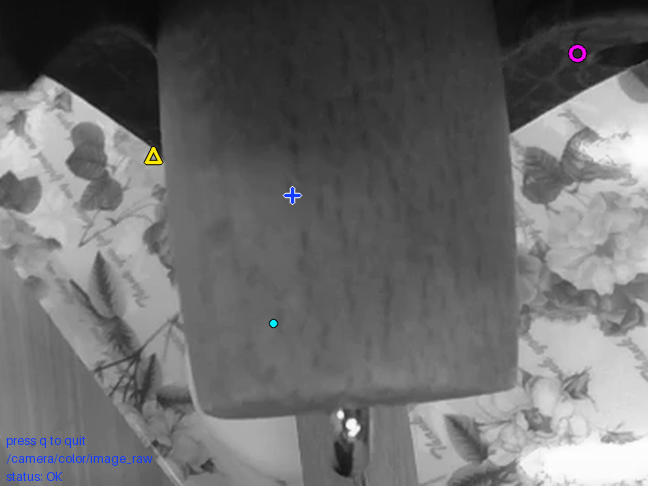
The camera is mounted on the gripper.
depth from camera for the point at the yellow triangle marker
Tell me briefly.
Roughly 29.1 cm from the viewpoint.
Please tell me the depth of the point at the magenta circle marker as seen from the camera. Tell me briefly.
It's roughly 8.4 cm from the lens.
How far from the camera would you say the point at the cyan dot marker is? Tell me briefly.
7.3 cm.
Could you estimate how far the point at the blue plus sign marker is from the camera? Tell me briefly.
Close to 7.2 cm.
